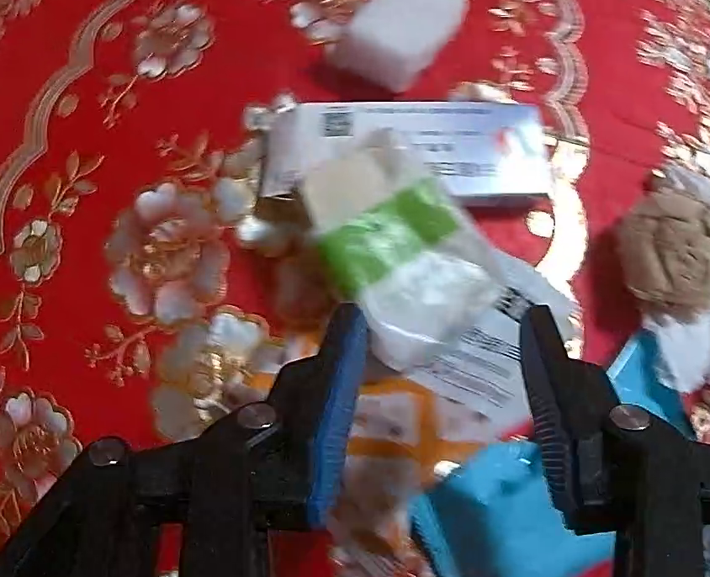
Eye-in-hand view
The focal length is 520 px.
Operator: Find the distance between the red floral tablecloth at (28, 2) and the surface at (686, 260). Use a full sentence.
Robot: The estimated distance from the surface at (686, 260) to the red floral tablecloth at (28, 2) is 38.0 cm.
Operator: Find the distance between the small white block at (402, 31) and the green-and-white tissue pack at (398, 237). Use a full sentence.
Robot: The estimated distance from the green-and-white tissue pack at (398, 237) to the small white block at (402, 31) is 10.4 cm.
Operator: Find the distance between the surface at (315, 408) and the blue packet at (507, 523). Use a full sentence.
Robot: The estimated distance from the blue packet at (507, 523) to the surface at (315, 408) is 11.2 cm.
Operator: Find the distance between the surface at (282, 463) and the surface at (687, 331). Use a full sentence.
Robot: The estimated distance from the surface at (687, 331) to the surface at (282, 463) is 19.6 cm.
Operator: Find the distance between the surface at (91, 31) and the surface at (157, 498). Use a full sentence.
Robot: The estimated distance from the surface at (157, 498) to the surface at (91, 31) is 25.4 cm.
